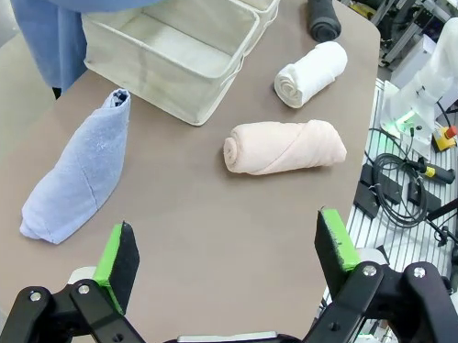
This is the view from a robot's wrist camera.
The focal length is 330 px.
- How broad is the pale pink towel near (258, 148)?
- 8.5 centimetres.
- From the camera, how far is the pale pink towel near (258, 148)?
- 54.0 centimetres.
